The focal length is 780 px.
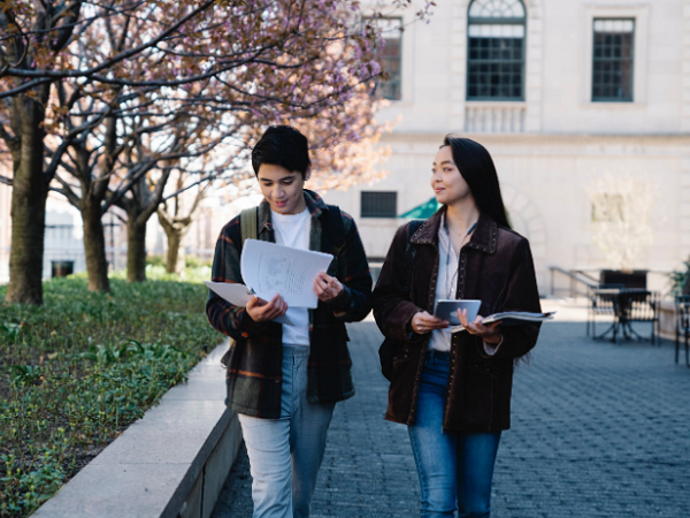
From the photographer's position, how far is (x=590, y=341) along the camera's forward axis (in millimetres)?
14891

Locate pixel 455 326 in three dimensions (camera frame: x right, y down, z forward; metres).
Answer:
(0.41, 0.25, 2.94)

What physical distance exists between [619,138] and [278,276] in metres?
28.8

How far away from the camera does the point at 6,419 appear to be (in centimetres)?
464

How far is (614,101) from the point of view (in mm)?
29628

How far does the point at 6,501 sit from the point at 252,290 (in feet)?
5.13

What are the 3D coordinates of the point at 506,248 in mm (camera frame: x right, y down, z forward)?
(622, -42, 3039)

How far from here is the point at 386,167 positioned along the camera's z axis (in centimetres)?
2912

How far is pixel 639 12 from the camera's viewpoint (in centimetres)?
2957

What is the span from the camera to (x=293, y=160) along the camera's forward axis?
9.81ft

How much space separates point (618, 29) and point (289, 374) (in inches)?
1190

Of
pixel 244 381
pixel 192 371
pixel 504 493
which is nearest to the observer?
pixel 244 381

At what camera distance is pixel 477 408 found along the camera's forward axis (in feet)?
9.76

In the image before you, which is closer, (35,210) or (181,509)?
(181,509)

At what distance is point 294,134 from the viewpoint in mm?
3045

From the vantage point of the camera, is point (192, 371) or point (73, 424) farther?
point (192, 371)

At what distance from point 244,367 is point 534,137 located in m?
27.6

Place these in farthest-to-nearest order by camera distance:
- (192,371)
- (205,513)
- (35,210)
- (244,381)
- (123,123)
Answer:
(123,123) > (35,210) > (192,371) > (205,513) > (244,381)

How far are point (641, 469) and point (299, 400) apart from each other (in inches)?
146

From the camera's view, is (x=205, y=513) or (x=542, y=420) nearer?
(x=205, y=513)

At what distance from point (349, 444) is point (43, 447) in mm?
2904

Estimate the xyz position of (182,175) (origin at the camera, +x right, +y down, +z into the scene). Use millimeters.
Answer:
(-4762, -2441, 22703)

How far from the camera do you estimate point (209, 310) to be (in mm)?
3145
